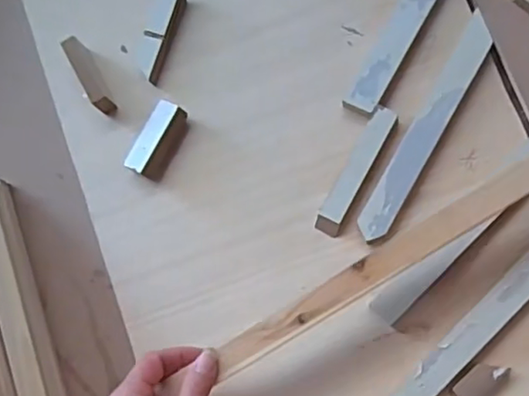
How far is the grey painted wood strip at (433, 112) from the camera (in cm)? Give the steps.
Endpoints: (485, 24), (365, 240)
Physical span ~ 23.4 cm
Apparent span = sqrt((485 - 365)**2 + (240 - 24)**2) = 247 px
Focal length ~ 610 px
Depth = focal length * physical span / apparent span = 610 * 23.4 / 247 = 57.8 cm
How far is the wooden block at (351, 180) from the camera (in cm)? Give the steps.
Endpoints: (389, 109), (323, 233)
Physical span ~ 13.3 cm
Apparent span = sqrt((389 - 323)**2 + (233 - 109)**2) = 140 px
Depth = focal length * physical span / apparent span = 610 * 13.3 / 140 = 58.0 cm
